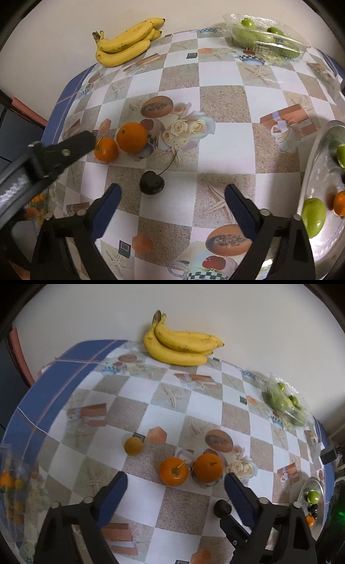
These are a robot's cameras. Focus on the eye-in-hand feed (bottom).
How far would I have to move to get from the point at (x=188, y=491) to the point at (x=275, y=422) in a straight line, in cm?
It comes to 27.5 cm.
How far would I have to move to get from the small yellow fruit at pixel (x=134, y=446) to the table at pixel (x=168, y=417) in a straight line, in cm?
It comes to 8.0 cm.
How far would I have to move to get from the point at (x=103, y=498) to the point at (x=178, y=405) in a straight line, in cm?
It comes to 19.9 cm.
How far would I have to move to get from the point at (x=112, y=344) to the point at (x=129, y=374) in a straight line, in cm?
It comes to 20.3 cm.
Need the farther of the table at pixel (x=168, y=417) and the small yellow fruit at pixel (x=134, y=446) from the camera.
I think the table.
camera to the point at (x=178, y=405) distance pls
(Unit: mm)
234 mm.
